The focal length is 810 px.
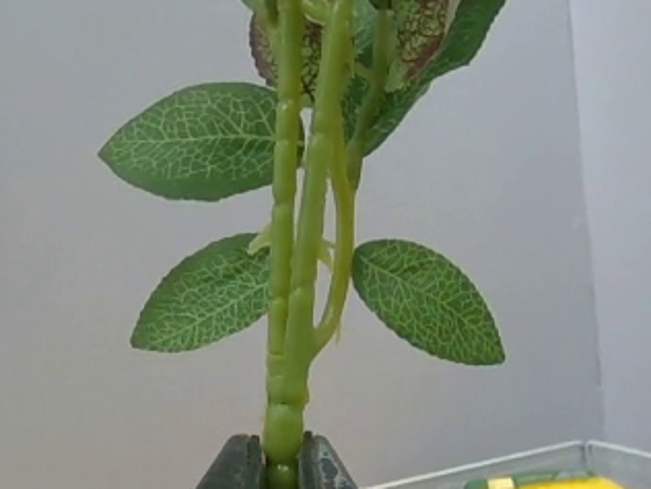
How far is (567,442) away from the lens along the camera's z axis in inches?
21.17

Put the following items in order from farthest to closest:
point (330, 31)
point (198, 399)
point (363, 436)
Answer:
1. point (363, 436)
2. point (198, 399)
3. point (330, 31)

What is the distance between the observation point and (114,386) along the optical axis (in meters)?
0.41

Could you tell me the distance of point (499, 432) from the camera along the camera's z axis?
0.51m

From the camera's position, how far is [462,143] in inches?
20.53

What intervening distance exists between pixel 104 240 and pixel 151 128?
30.0 centimetres

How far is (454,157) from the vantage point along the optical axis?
0.52 m

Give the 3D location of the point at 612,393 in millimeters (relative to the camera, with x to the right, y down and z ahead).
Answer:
(194, 100, 547)

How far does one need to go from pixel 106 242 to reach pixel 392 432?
0.656ft

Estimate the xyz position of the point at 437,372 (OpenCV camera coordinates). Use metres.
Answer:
(0.069, 0.079, 0.497)

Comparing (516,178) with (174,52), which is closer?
(174,52)

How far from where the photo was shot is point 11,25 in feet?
1.33

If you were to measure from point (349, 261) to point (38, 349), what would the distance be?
0.984 ft

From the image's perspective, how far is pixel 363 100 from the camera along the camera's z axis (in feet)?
0.43

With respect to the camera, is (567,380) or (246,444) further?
(567,380)

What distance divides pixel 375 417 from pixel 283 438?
356 millimetres

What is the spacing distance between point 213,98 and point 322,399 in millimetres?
346

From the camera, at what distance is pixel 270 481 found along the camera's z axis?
12.1 cm

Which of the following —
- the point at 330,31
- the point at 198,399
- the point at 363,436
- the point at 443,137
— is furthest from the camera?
the point at 443,137

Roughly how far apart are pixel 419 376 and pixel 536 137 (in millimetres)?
179

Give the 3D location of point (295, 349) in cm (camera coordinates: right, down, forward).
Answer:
(-0.5, 1.7, 12.8)

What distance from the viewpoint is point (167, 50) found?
44.0cm

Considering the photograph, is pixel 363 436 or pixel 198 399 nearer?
pixel 198 399
